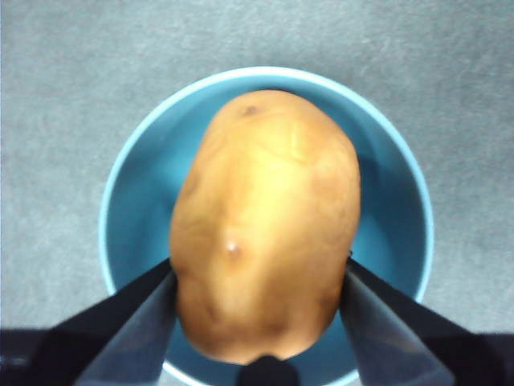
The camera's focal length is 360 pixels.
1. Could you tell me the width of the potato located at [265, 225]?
5.4 cm
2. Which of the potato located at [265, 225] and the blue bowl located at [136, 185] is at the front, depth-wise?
the potato
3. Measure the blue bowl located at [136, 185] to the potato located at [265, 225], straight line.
7.7 cm
